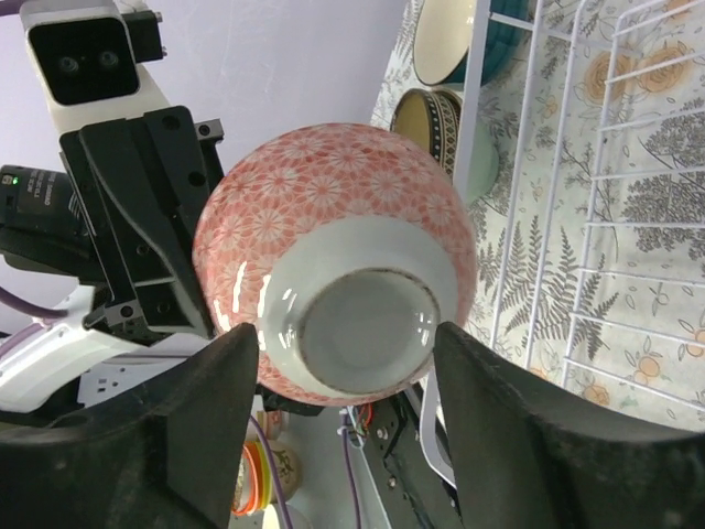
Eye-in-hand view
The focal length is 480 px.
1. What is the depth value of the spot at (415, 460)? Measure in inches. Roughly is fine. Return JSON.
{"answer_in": 20}
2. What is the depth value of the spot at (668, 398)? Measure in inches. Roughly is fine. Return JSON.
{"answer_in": 11}
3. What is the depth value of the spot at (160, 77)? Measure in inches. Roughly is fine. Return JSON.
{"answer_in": 25}
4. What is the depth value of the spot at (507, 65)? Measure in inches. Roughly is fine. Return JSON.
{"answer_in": 17}
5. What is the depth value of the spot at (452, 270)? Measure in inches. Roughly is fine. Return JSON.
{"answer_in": 6}
